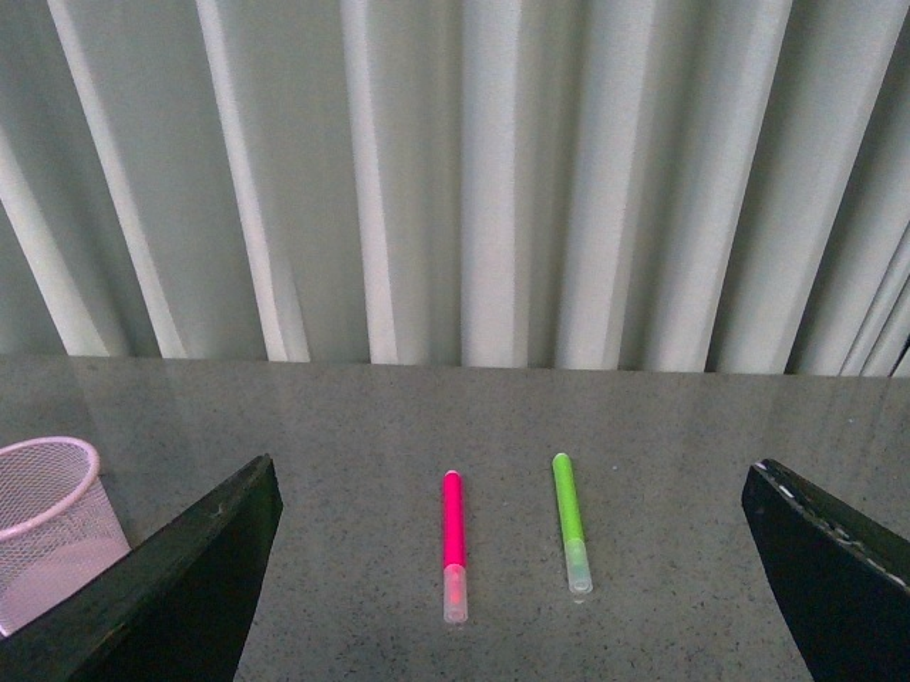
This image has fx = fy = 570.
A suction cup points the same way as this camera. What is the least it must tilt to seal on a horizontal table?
approximately 62 deg
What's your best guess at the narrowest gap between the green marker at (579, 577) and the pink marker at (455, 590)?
approximately 0.07 metres
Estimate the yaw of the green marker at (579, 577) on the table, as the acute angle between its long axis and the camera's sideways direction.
approximately 87 deg
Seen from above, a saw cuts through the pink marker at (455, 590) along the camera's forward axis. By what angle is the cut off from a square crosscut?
approximately 88 deg
